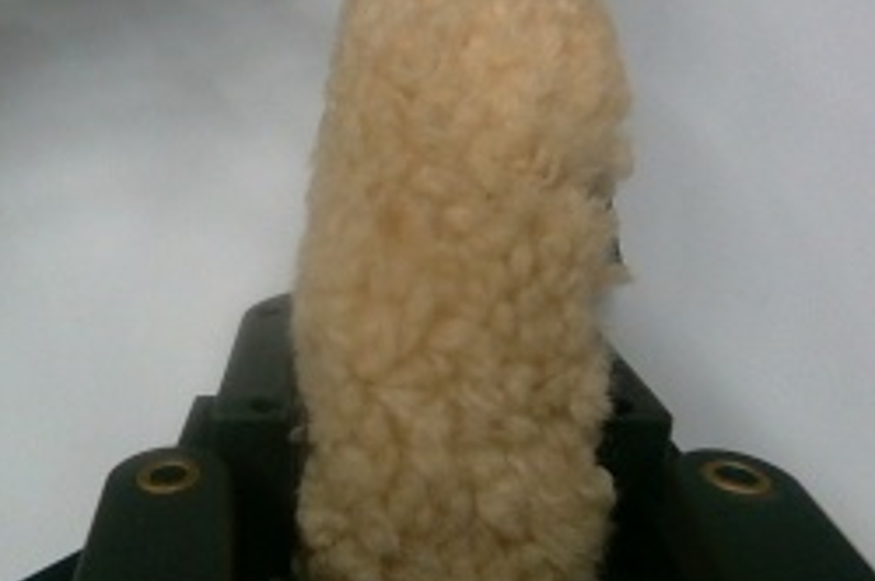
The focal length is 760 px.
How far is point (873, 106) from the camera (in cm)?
22.9
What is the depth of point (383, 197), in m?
0.076
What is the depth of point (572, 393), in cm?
7.5
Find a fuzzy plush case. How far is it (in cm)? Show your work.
Pixel: (456, 337)
Endpoints: (292, 308), (602, 340)
Span in the image = √((602 - 292)² + (340 - 308)²) = 312 px
True span ≈ 3.2 cm
Depth = focal length × true span / span in the image = 760 × 3.2 / 312 = 7.8 cm
